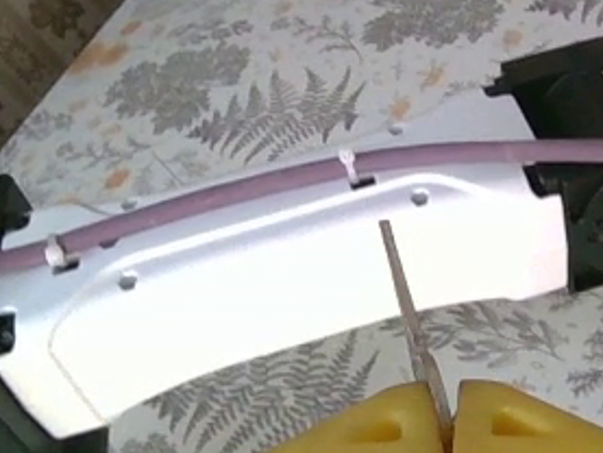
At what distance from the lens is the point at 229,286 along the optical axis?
264mm

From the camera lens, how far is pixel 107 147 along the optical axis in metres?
0.750

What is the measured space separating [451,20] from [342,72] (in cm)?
9.4

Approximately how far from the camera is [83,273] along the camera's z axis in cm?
26.7

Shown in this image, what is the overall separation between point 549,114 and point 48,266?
0.166 metres

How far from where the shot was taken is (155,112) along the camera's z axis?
74.9cm

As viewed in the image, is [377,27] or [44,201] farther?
[44,201]

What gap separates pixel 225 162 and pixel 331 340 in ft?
0.666

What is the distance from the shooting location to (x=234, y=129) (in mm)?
679

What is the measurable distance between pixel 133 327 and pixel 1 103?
0.718 metres

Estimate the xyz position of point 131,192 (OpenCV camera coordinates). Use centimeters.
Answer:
(-13.0, -2.8, 69.3)

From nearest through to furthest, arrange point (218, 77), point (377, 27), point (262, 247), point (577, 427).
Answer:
point (577, 427)
point (262, 247)
point (377, 27)
point (218, 77)

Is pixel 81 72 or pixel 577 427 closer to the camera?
pixel 577 427

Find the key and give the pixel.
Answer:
(408,316)

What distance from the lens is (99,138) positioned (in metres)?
0.767

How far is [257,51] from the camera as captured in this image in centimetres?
73.2

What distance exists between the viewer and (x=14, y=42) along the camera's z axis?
0.921 metres

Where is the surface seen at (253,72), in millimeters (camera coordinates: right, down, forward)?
(-39, -128, 714)
